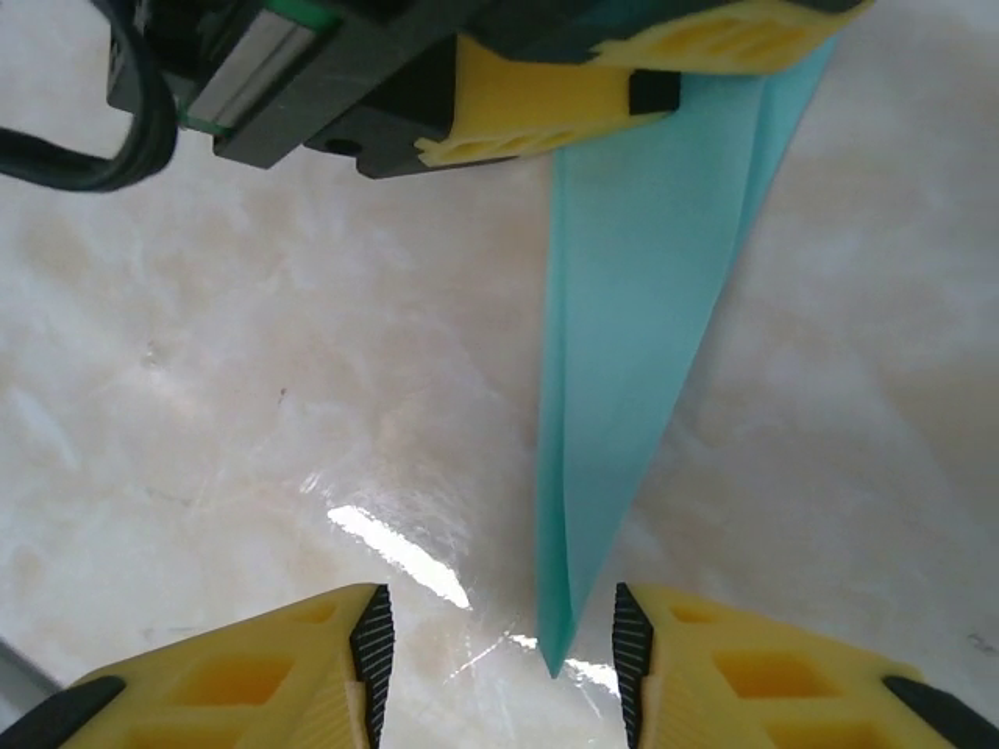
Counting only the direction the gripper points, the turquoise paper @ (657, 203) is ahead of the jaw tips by 6.7 cm.
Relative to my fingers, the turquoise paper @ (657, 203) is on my right.
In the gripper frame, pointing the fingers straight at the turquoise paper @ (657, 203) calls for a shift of 3.4 cm right and 4.9 cm up.
